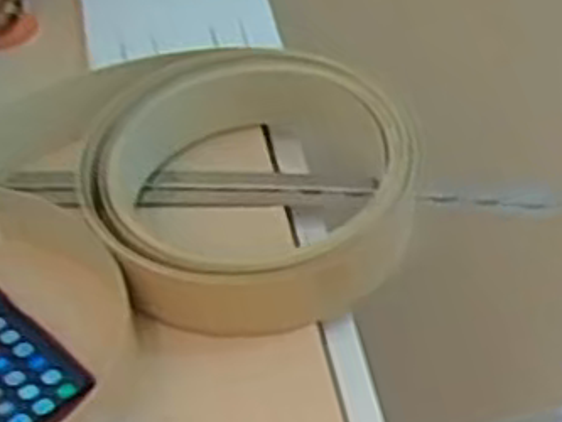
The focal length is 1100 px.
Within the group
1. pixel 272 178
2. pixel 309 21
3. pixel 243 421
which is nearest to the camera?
pixel 243 421

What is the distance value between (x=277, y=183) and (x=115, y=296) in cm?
13.9

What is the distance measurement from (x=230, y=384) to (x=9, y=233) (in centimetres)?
21.1

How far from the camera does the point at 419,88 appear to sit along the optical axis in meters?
0.994

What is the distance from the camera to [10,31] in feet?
2.860

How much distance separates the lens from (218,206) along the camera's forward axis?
0.759 metres

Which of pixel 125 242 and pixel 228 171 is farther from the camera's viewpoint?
pixel 228 171

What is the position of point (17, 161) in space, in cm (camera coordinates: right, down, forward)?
(-19.0, -3.6, 81.8)

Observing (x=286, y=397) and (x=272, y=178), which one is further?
(x=272, y=178)

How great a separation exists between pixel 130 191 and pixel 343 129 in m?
0.158

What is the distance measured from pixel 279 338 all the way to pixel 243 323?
2.4 centimetres

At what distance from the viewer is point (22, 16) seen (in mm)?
865

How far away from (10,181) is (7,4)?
0.505ft

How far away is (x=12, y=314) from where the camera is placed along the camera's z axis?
2.258 feet

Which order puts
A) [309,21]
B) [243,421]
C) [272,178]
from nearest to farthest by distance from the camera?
[243,421] → [272,178] → [309,21]

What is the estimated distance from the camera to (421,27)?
2.964 feet

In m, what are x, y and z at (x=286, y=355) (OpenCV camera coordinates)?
(0.003, 0.087, 0.666)

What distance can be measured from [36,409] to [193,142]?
9.15 inches

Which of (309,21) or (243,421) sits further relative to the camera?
(309,21)

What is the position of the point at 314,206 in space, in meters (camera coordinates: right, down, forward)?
(0.023, -0.003, 0.743)

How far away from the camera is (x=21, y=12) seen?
864mm

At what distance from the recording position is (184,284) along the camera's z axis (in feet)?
2.119

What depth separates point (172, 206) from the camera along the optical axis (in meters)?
0.757
